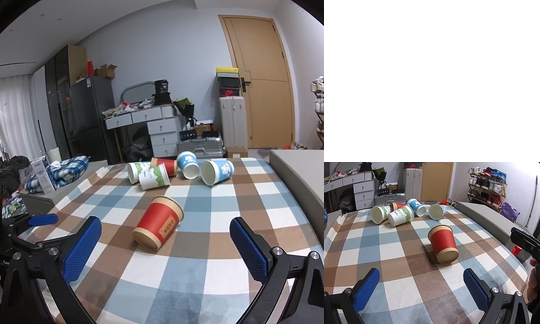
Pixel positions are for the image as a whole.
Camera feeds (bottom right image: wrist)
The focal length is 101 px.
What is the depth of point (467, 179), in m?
1.684
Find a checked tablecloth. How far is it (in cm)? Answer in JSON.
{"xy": [391, 253], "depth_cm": 25.1}
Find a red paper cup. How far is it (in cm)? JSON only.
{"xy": [443, 244], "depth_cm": 22.2}
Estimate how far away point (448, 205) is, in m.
1.847
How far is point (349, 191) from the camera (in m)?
1.341
